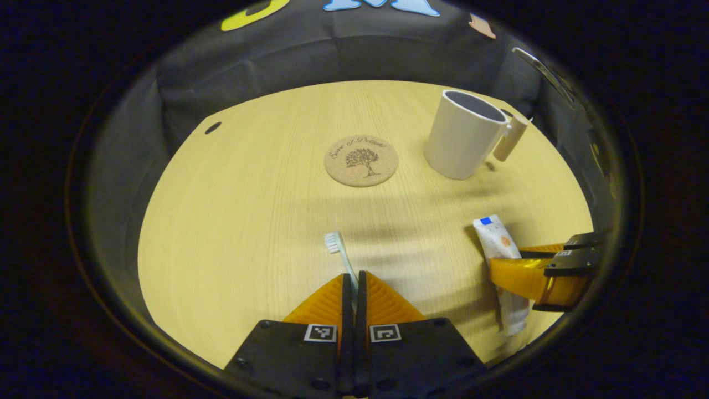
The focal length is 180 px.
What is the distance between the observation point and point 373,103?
337 millimetres

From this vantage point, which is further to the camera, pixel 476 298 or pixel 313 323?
pixel 476 298

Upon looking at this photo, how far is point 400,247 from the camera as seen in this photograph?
0.179 metres

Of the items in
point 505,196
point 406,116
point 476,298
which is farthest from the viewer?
point 406,116

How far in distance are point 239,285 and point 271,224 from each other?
10.0 centimetres

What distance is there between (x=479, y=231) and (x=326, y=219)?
6.87 inches

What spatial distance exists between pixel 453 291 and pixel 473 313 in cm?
4.7

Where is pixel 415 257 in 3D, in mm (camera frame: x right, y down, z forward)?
(64, 63, 172)

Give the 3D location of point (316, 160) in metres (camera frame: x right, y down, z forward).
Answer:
(-0.057, -0.075, 0.250)

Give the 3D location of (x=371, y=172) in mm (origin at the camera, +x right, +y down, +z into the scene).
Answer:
(23, -49, 229)

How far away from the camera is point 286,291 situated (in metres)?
0.158

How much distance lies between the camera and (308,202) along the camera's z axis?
0.701ft

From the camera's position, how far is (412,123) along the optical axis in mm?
288

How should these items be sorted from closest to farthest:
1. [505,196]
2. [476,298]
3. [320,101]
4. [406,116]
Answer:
[476,298] < [505,196] < [406,116] < [320,101]

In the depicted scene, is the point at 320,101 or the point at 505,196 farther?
the point at 320,101

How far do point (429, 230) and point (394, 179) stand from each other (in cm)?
8.6

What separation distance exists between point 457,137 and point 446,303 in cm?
20.7

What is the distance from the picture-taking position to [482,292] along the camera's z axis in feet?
0.458

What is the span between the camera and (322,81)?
0.516 metres

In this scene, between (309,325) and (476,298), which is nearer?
(309,325)

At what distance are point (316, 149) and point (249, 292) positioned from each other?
24.9 centimetres

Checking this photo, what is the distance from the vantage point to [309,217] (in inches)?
7.99

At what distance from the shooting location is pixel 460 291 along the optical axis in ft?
0.477
